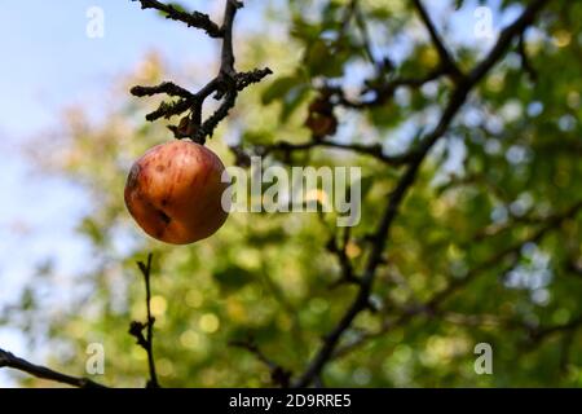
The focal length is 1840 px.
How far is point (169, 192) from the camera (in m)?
1.046
